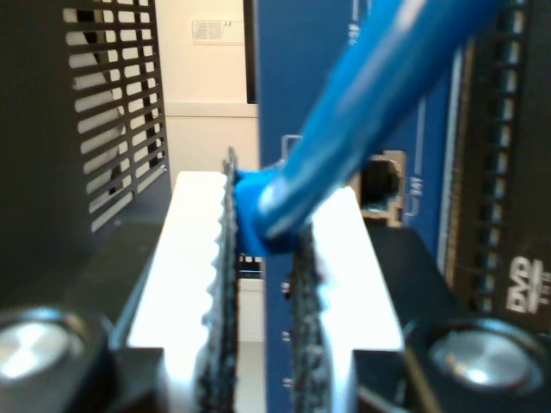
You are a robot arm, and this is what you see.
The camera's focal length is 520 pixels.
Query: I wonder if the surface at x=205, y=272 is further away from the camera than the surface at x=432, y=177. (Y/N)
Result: N.
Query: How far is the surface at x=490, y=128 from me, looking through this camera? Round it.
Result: Depth: 12 centimeters.
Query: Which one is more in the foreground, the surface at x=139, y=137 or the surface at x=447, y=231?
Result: The surface at x=447, y=231 is nearer.
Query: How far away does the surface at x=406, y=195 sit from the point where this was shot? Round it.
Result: It's about 14 centimeters away.
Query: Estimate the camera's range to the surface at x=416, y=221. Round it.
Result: Maybe 14 centimeters.
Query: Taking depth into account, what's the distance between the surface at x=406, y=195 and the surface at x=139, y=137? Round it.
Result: It comes to 40 centimeters.
